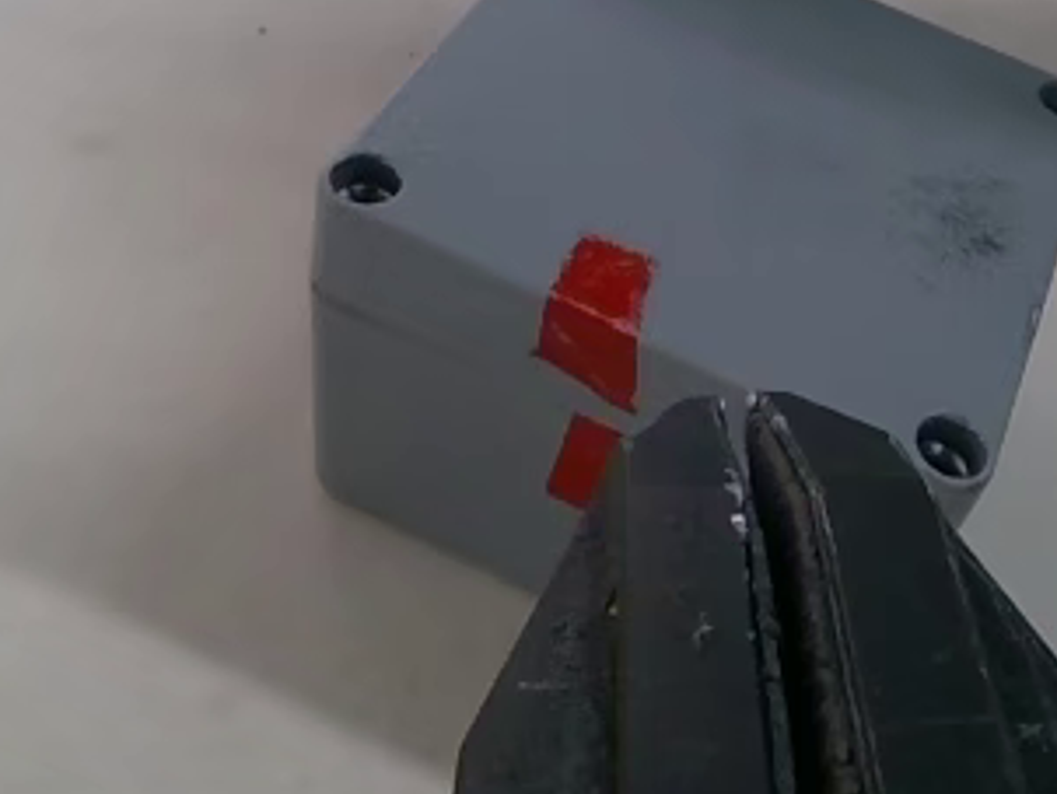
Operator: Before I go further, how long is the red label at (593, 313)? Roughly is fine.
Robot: roughly 15 mm
